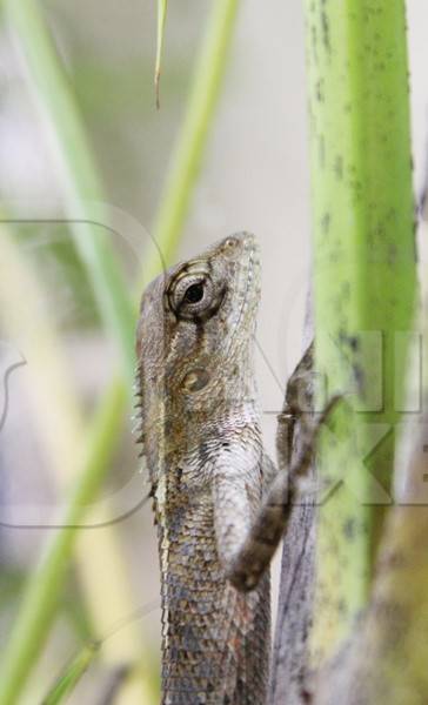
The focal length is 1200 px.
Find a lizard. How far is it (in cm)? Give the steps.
Location: (214, 472)
Edges: (207, 250), (221, 702)
Size in pixels = √((221 - 207)² + (702 - 250)²) = 452 px
Actual size ≈ 5.6 cm
Distance from the camera = focal length · actual size / size in pixels = 1200 · 5.6 / 452 = 14.9 cm
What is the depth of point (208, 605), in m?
0.145
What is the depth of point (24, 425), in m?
0.157
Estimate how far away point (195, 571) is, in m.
0.146
